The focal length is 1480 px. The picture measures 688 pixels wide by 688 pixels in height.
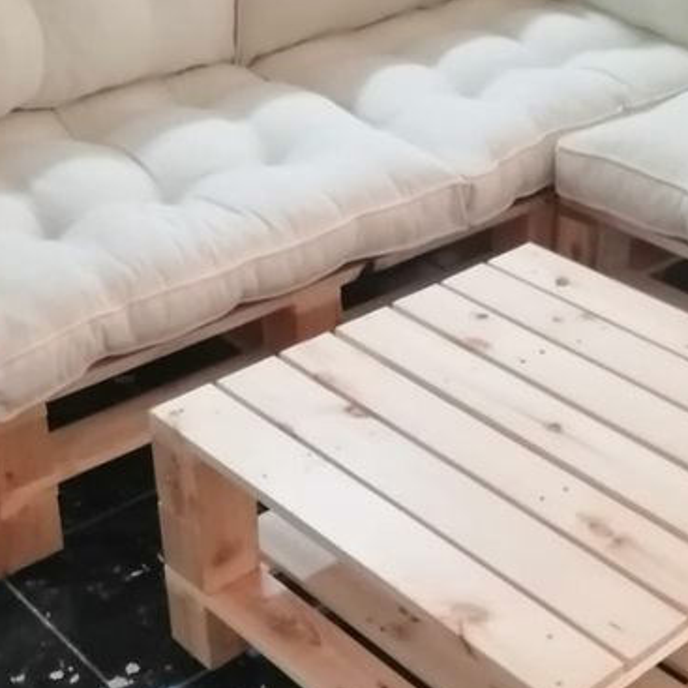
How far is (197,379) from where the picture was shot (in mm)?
2170

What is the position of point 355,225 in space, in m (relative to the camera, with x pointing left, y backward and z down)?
(-0.02, -2.07, -0.16)

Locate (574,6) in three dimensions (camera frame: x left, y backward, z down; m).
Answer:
(-0.43, -2.74, -0.62)

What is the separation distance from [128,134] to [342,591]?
855 mm

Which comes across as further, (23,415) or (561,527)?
(23,415)

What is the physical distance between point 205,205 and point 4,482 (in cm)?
46

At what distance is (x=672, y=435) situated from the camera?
1.63 m

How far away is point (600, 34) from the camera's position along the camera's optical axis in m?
2.61

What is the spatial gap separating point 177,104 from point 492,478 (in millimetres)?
1046

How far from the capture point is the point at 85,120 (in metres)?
2.29

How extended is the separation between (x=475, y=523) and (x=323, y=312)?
694 mm

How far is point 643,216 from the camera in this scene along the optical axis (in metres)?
2.18

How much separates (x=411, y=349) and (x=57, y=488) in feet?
1.81

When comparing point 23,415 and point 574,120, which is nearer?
point 23,415

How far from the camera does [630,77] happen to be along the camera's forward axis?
2441 millimetres

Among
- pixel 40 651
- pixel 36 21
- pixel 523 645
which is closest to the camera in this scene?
pixel 523 645

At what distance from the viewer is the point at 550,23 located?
2.64 metres

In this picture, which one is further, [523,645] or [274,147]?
[274,147]

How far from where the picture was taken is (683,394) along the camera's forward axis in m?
1.70

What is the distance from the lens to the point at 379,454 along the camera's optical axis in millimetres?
1602

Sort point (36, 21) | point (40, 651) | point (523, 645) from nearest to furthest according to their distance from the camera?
point (523, 645) → point (40, 651) → point (36, 21)

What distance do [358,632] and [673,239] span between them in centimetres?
81

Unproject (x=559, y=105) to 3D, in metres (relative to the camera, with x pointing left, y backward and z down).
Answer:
(-0.34, -2.33, -0.38)
